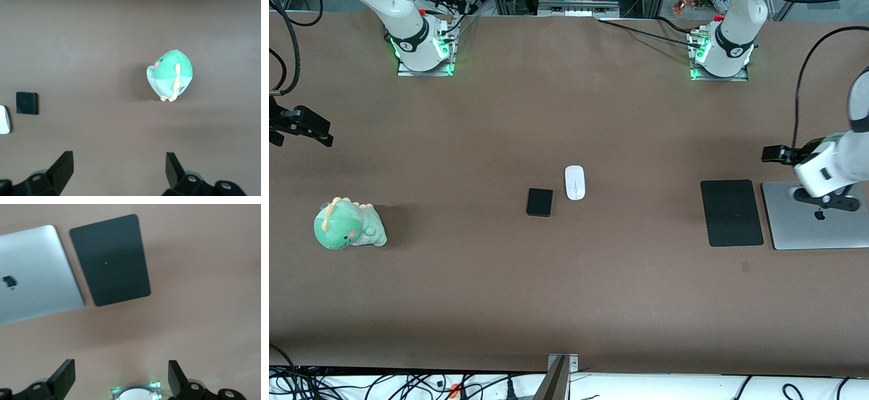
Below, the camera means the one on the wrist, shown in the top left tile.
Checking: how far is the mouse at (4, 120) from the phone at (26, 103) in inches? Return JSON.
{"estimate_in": 4.4}
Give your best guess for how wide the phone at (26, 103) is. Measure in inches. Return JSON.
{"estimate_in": 3.3}
